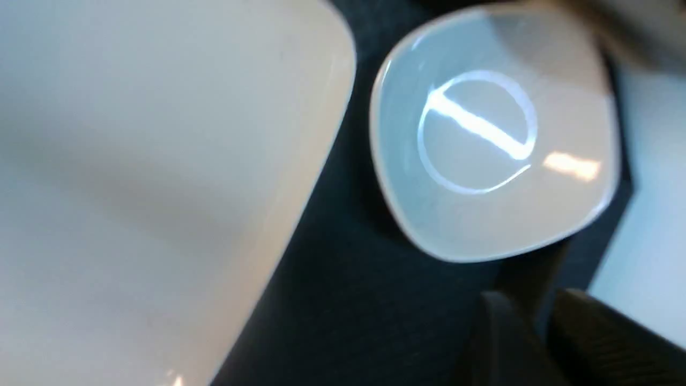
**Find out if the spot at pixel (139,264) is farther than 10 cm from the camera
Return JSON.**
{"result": true}

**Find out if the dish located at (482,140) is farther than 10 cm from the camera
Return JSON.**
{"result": true}

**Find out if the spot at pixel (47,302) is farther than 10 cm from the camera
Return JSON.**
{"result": true}

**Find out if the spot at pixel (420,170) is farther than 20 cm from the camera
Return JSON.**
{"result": true}

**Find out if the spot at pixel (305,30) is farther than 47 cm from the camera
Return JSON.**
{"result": false}

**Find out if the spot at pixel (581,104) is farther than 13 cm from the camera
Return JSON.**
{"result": true}

